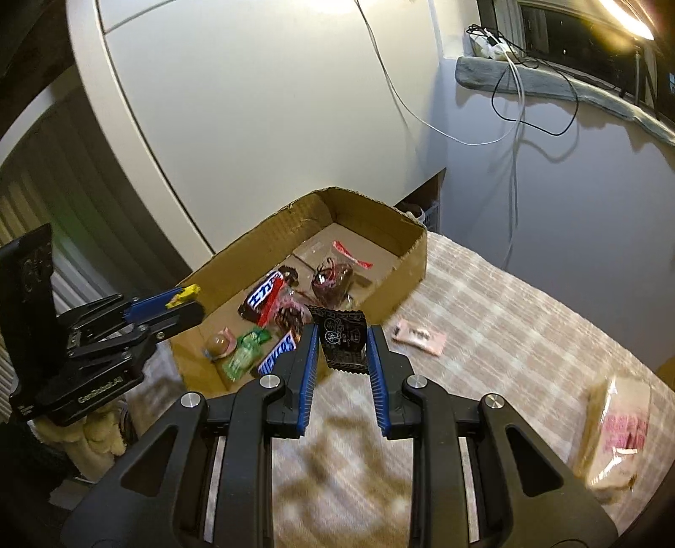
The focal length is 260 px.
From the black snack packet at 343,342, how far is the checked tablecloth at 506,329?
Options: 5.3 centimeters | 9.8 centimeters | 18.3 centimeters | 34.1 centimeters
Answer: 18.3 centimeters
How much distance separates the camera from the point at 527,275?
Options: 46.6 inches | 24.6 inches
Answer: 24.6 inches
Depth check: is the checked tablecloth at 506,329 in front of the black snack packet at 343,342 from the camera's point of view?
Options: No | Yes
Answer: No
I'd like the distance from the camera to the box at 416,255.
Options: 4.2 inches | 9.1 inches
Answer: 9.1 inches
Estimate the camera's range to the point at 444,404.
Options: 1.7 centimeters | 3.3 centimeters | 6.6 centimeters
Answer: 6.6 centimeters
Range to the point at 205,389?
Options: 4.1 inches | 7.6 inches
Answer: 7.6 inches
